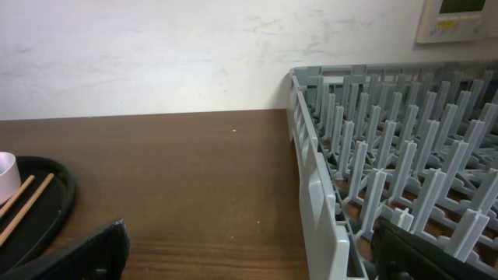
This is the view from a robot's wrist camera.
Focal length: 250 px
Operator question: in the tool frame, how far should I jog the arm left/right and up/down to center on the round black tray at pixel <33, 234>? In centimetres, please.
left by 26.6 centimeters, then down by 16.6 centimeters

